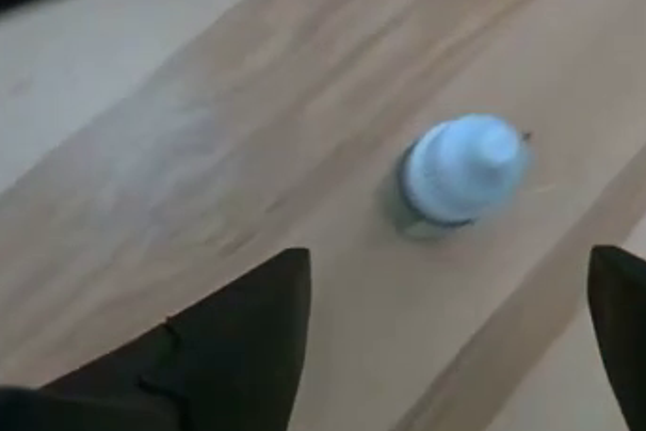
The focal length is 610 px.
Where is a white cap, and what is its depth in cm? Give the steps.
Location: (468, 159)
Opposite edges: (439, 126), (489, 210)
Apparent size = √((489 − 439)² + (210 − 126)²) = 98 px
Actual size ≈ 1.6 cm
Distance from the camera = focal length × actual size / apparent size = 610 × 1.6 / 98 = 10.0 cm
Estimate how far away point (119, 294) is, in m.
0.123
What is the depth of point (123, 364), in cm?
6.5
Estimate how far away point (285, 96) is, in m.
0.136
